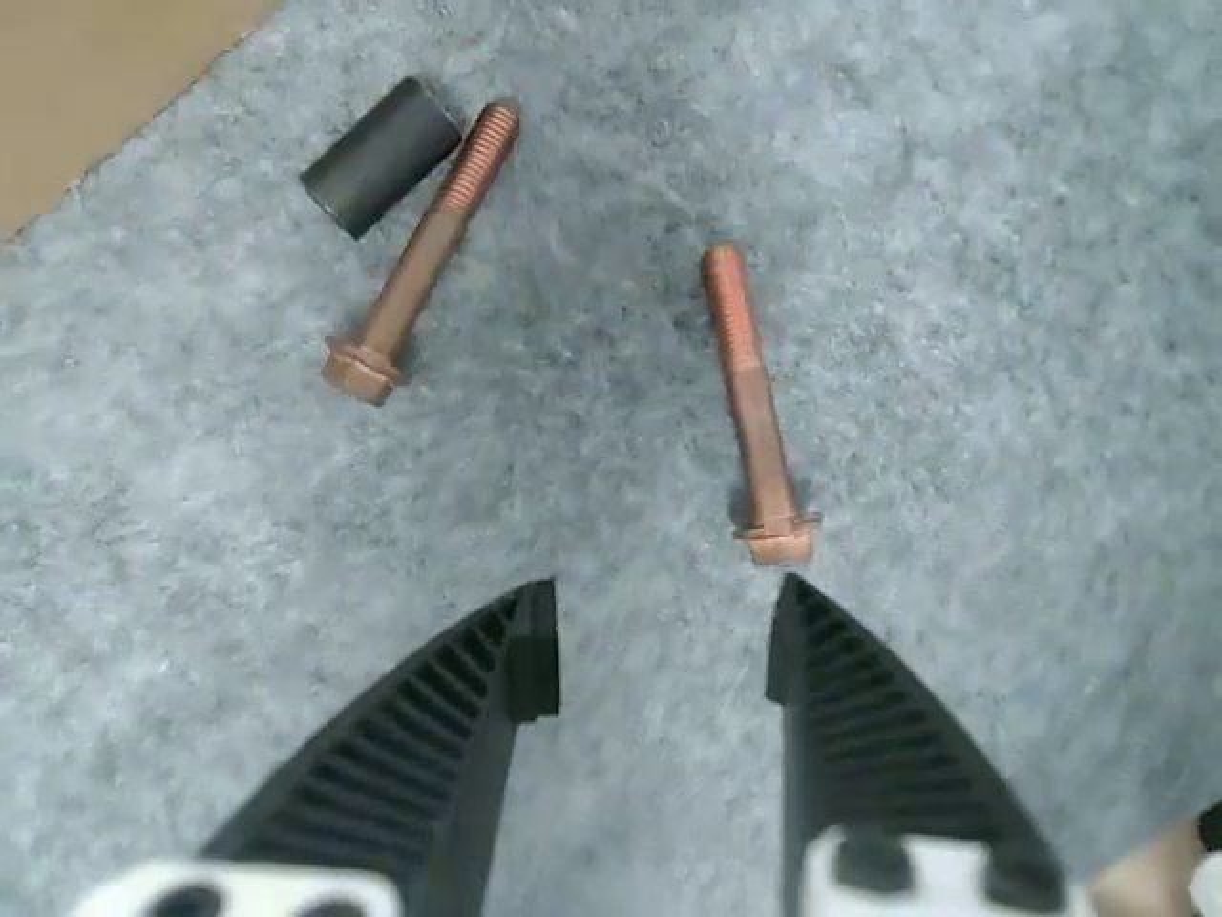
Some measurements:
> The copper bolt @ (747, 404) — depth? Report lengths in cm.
About 20.1 cm.
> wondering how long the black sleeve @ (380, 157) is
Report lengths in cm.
About 3.4 cm.
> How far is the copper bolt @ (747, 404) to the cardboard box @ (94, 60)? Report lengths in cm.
About 15.5 cm.
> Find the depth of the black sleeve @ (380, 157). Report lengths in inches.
About 7.4 in.
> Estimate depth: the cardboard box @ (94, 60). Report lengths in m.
About 0.174 m.
